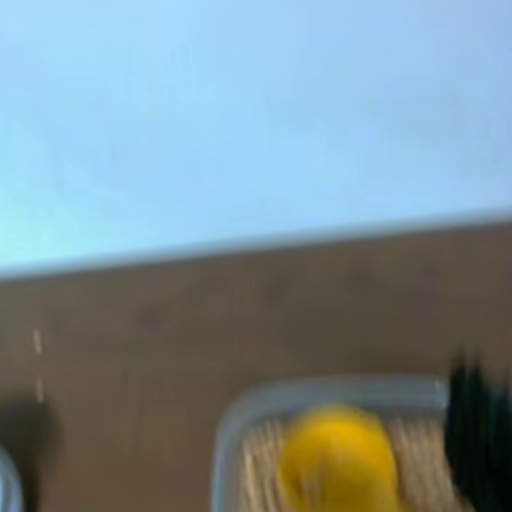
1. How should I move, left or right, to get my gripper in line with the yellow scoop at <337, 461>?
Right
2. Robot, how far forward along the approach axis is the yellow scoop at <337, 461> from your fingertips, in meters?
0.113 metres
3. Using the camera on my hand, how far up or down is the yellow scoop at <337, 461> from where I point, in meters?
0.140 metres down
